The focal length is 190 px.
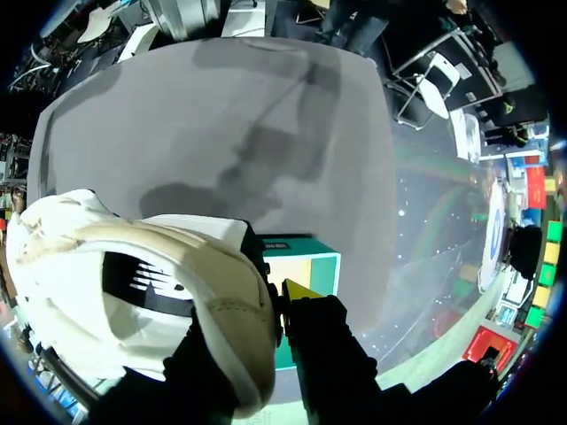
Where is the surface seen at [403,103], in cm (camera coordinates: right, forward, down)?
(124.3, 130.7, -107.9)

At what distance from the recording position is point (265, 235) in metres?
0.438

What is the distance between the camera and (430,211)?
1418 mm

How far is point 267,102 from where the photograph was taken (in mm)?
417

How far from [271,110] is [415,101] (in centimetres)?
198.2

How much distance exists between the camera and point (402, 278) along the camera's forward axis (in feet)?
4.609

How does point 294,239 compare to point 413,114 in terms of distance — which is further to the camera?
point 413,114

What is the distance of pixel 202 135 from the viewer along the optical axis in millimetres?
399

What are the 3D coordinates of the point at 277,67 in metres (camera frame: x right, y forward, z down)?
(0.000, 0.413, -0.406)

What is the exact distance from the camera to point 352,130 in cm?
45.8

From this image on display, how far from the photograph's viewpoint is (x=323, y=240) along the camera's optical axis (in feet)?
1.516

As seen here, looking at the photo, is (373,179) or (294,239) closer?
(294,239)

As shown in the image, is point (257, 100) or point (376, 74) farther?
point (376, 74)

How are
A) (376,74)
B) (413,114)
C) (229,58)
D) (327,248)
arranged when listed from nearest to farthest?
1. (327,248)
2. (229,58)
3. (376,74)
4. (413,114)

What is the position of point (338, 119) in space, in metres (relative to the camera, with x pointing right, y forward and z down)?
(0.167, 0.450, -0.255)

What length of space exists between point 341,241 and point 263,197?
9.11 inches

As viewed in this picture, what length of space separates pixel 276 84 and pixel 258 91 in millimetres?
56

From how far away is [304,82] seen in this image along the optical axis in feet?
1.404

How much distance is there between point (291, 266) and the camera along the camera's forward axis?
0.451 meters

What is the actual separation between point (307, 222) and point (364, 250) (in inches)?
7.66

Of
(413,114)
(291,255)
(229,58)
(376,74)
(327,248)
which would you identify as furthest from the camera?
(413,114)

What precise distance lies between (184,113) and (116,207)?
1.024ft

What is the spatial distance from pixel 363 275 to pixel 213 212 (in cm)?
45.0
